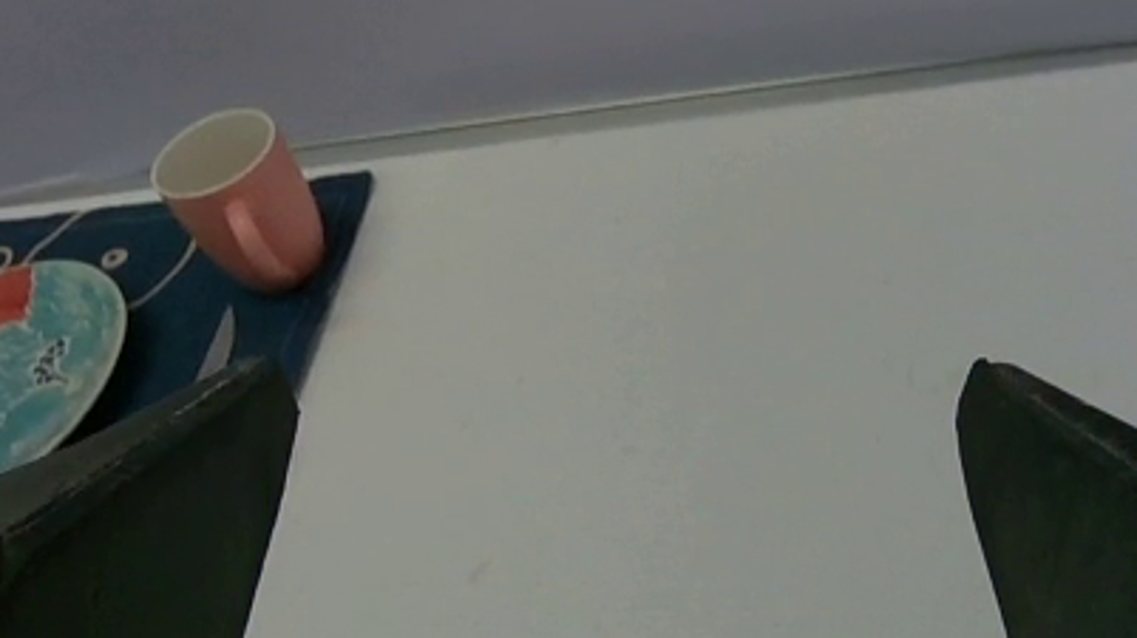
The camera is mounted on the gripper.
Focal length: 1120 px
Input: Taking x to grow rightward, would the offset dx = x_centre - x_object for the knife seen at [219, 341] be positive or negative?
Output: positive
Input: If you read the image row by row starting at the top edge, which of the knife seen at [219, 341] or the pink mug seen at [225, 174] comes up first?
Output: the pink mug
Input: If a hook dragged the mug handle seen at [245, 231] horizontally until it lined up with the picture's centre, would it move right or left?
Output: right
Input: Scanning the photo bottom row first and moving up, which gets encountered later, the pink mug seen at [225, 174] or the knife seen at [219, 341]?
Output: the pink mug
